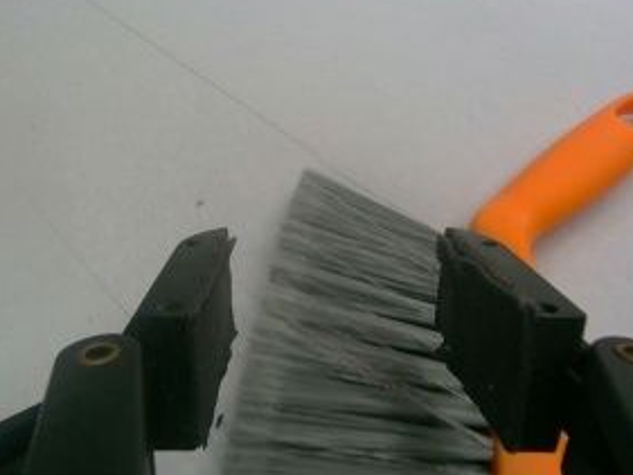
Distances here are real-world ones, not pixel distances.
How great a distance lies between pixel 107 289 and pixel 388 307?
3.63 inches

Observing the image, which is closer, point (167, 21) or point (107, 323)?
point (107, 323)

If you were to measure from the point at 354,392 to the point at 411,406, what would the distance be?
0.053 ft

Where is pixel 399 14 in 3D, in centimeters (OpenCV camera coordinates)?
(4.3, -11.6, 25.6)

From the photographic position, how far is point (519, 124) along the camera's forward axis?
20.7 cm

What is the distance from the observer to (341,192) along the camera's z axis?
184mm

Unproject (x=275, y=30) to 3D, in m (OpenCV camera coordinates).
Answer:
(-0.021, -0.105, 0.246)

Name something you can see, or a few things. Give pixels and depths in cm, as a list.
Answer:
- brush [368,365]: 14.6 cm

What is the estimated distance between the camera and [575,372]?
0.071 m

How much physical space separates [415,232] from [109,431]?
0.137 meters

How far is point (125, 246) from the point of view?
0.168 meters

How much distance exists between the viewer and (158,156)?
0.193 metres

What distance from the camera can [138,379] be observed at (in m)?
0.061

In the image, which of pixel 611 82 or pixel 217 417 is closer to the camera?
pixel 217 417

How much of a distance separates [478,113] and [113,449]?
0.654ft

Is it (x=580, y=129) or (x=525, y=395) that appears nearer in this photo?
(x=525, y=395)

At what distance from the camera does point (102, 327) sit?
15.0 cm

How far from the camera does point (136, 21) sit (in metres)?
0.250
